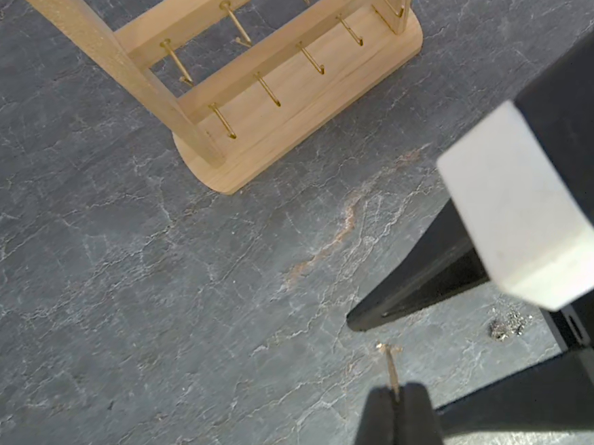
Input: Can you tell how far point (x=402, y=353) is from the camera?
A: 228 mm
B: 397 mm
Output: B
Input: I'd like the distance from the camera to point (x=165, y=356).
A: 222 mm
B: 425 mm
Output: B
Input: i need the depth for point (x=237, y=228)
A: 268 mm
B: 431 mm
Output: B
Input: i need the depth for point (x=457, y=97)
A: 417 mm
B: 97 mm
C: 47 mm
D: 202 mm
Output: A
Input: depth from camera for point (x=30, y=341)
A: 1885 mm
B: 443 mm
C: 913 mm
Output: B
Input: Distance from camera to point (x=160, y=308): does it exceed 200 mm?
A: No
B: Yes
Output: B
